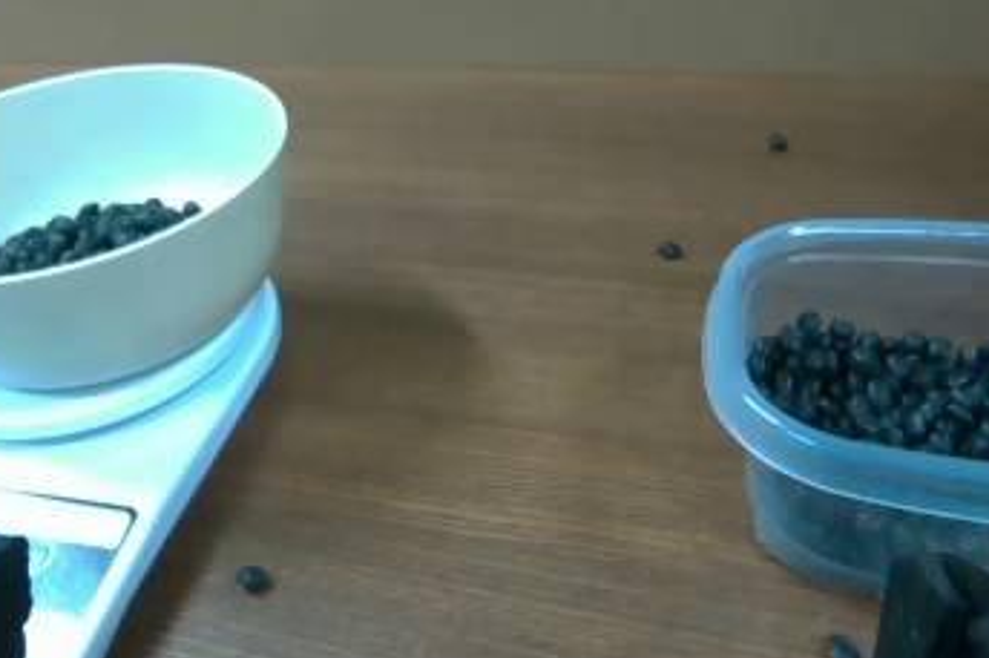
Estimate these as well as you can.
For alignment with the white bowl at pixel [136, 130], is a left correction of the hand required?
yep

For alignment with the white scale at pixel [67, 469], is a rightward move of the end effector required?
nope

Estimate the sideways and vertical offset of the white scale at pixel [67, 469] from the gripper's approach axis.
left: 136 millimetres / down: 131 millimetres

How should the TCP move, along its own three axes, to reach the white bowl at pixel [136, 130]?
left: 146 millimetres / down: 52 millimetres / forward: 332 millimetres

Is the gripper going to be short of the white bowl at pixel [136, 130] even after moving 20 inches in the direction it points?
nope

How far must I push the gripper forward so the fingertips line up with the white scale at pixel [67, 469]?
approximately 190 millimetres

